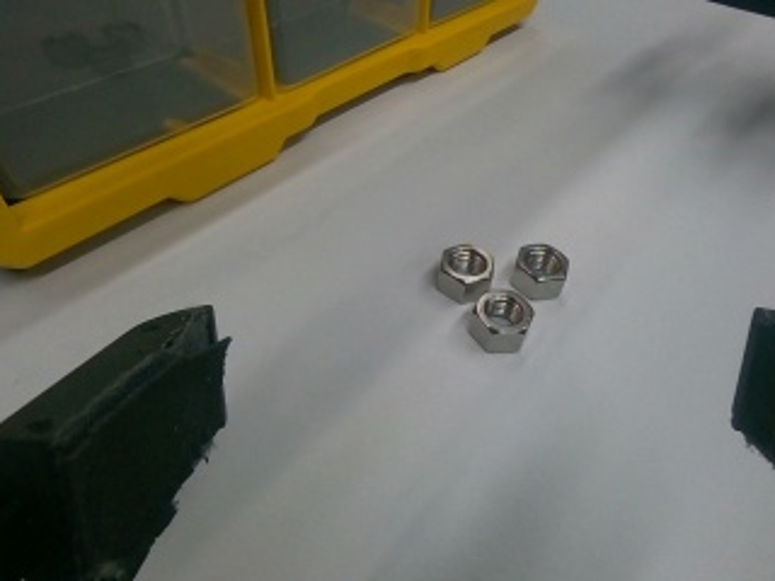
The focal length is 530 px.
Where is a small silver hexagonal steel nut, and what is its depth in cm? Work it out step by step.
Position in the image: (543, 265)
Edge pixels: (517, 266), (566, 278)
Apparent span = sqrt((566 - 517)^2 + (278 - 266)^2) = 50 px
True span: about 2.0 cm
Distance from the camera = focal length * true span / apparent span = 530 * 2.0 / 50 = 21.2 cm
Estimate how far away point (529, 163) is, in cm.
27.9
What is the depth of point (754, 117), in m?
0.341
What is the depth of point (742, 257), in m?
0.241
